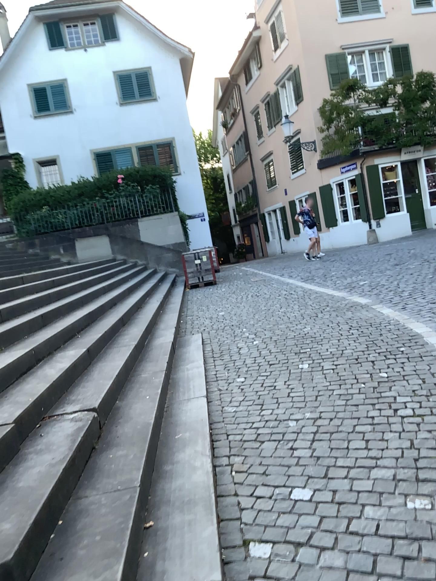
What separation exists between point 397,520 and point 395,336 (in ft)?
9.83

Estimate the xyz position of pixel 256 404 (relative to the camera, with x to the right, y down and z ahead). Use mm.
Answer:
(294, 888, 3574)

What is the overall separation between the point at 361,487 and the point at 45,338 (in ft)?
9.91

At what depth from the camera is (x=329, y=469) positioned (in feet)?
8.14

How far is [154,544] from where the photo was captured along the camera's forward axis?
1.99 metres

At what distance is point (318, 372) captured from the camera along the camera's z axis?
13.3ft

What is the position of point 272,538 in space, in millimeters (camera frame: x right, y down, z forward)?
(233, 1062, 2020)

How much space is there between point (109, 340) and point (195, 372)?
1.06m

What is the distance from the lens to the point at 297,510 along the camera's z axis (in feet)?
7.15

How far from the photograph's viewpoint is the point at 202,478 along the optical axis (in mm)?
2500

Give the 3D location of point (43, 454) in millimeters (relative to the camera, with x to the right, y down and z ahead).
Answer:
(-848, 828, 2355)

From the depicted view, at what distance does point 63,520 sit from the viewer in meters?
2.00

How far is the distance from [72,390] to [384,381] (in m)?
2.27

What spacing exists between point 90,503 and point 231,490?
0.72 meters

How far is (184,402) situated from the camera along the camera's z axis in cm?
366

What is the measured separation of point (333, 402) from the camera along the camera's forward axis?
133 inches

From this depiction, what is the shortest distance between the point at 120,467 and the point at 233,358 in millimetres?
2513

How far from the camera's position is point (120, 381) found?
3.88m
